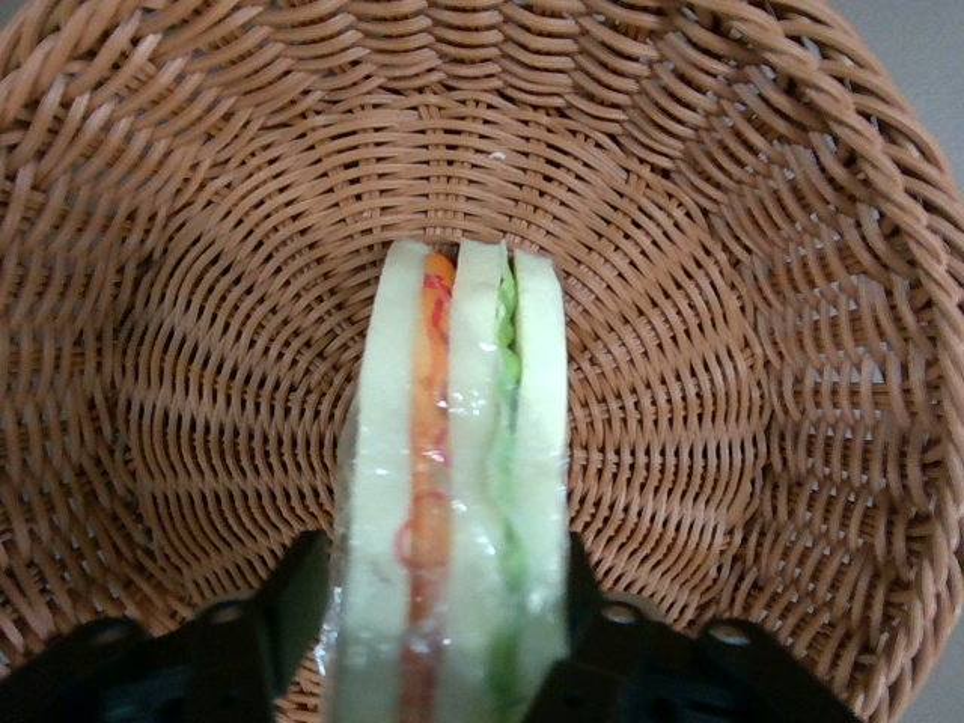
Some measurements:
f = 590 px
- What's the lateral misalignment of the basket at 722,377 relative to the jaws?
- About 87 mm right.
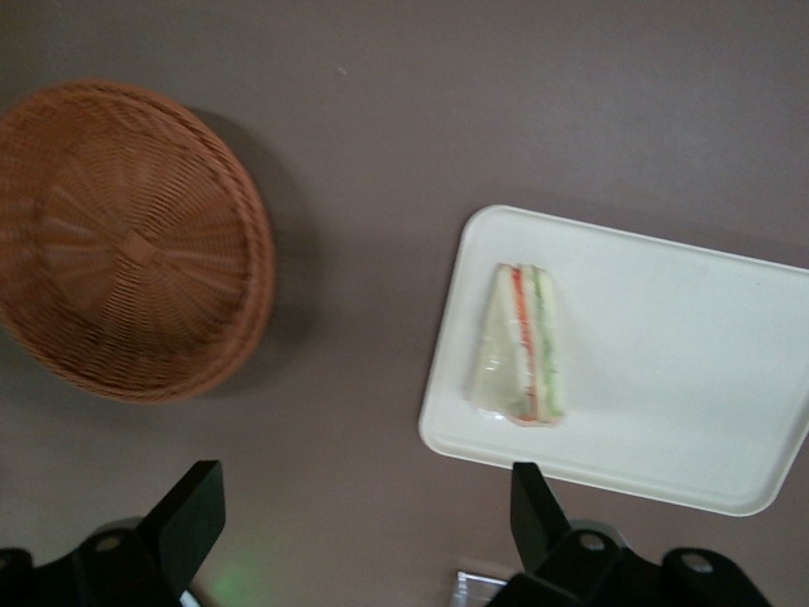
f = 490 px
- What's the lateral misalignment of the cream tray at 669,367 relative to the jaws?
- About 272 mm right.
